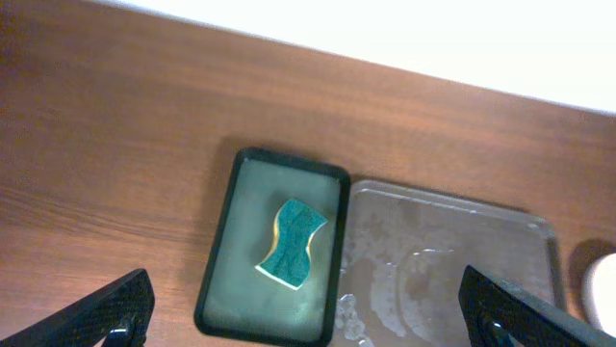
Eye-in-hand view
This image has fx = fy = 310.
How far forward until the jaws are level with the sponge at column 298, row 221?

320 mm

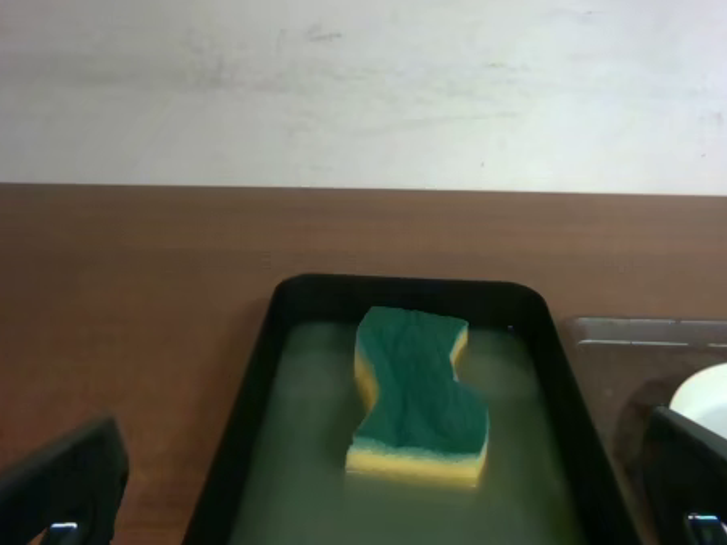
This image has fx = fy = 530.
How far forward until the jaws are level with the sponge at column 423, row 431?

130 mm

